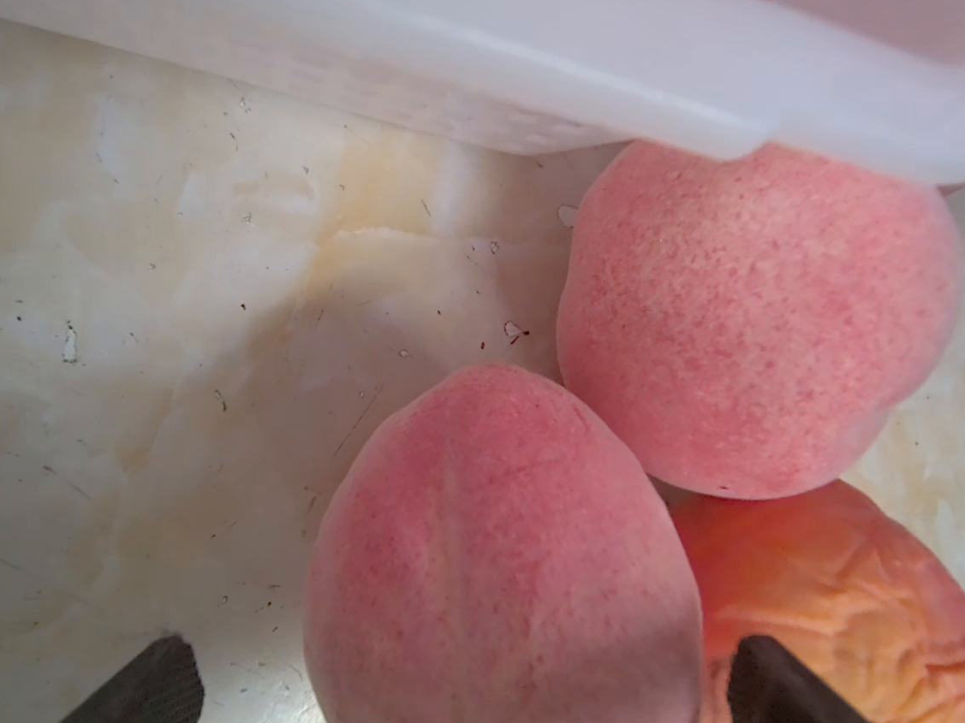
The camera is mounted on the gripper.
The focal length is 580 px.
[INFO] left/right shift for the neighbour pink peach at (758, 317) (cm; use signs: + is left): -5
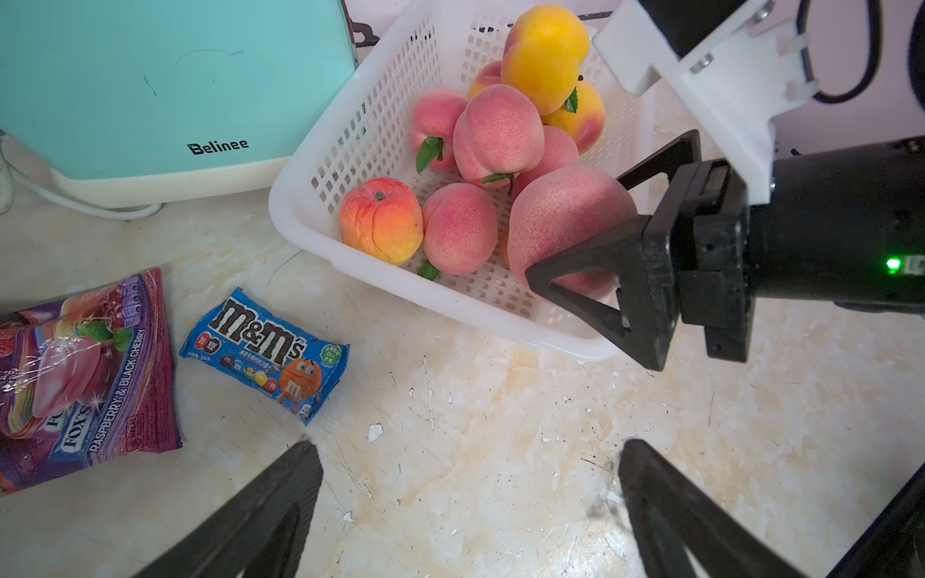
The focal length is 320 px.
[INFO] left/right shift for the toaster at (150, 75) (cm; count left as positive): 21
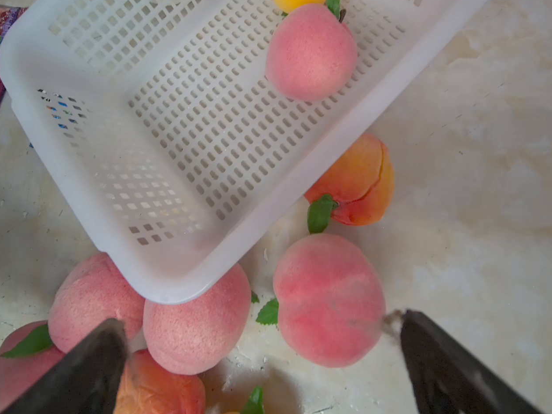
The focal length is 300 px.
[INFO] left/right shift for the orange-red peach at (356, 183) (cm; positive means left): -7
